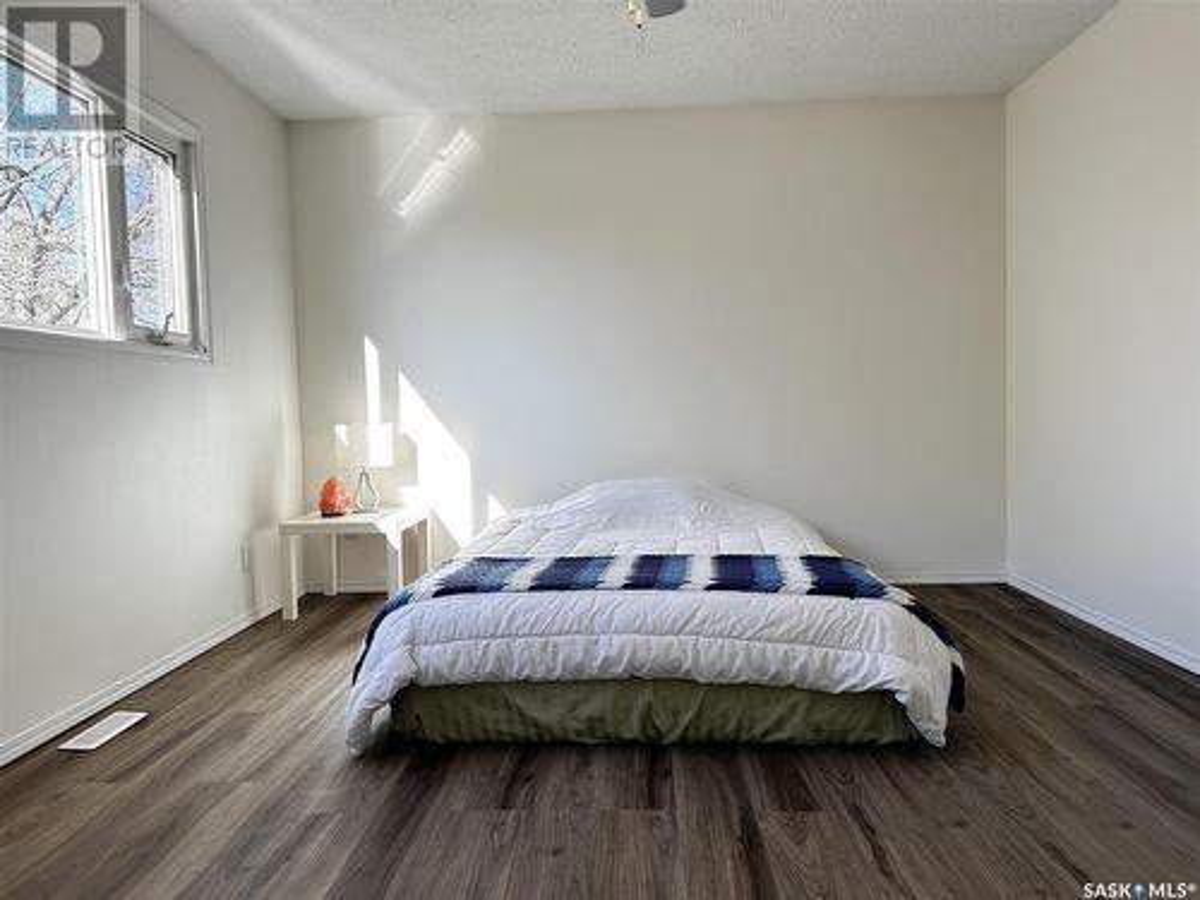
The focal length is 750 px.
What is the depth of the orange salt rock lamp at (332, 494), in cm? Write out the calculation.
Edges: (334, 475), (334, 516)
Physical span ≈ 21.0 cm
Span in pixels = 516 - 475 = 41 px
Distance = focal length × physical span / span in pixels = 750 × 21.0 / 41 = 384.1 cm
